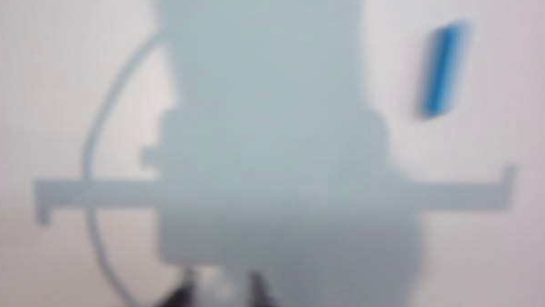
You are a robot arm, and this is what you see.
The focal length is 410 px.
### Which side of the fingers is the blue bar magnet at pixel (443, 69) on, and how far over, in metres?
right: 0.074

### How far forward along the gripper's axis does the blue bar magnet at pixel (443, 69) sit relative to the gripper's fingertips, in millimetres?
77

